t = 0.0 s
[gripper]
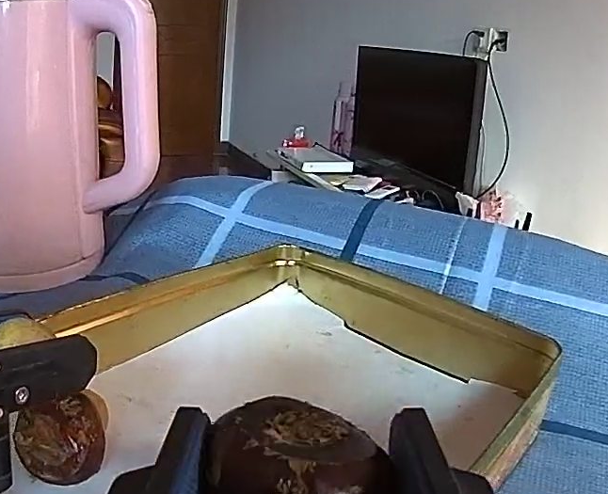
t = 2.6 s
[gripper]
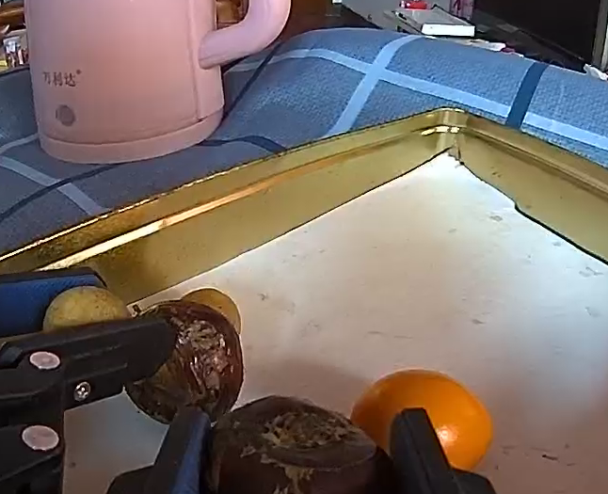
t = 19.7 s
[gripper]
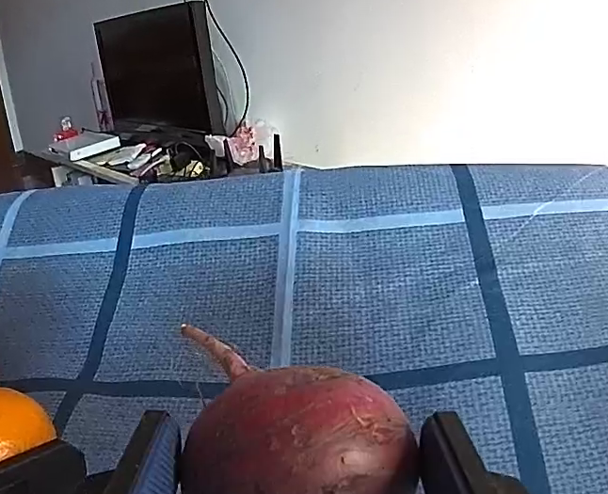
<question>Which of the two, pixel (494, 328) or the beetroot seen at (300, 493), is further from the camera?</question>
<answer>pixel (494, 328)</answer>
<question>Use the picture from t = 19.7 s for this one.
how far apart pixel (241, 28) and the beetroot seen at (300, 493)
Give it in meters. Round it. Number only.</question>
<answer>1.81</answer>
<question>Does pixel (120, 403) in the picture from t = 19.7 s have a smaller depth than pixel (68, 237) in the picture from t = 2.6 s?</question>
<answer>No.</answer>
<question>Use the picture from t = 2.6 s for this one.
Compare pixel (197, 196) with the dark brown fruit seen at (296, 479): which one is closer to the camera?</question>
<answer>dark brown fruit seen at (296, 479)</answer>
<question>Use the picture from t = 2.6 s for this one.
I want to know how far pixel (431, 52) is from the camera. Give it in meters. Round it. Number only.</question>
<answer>0.39</answer>
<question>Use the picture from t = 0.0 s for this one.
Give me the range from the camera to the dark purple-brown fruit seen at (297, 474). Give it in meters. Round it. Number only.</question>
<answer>0.10</answer>
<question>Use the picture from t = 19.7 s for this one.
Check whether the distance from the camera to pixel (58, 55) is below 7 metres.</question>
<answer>Yes.</answer>
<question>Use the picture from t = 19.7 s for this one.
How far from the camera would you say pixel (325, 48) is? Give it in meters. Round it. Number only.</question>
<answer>1.52</answer>
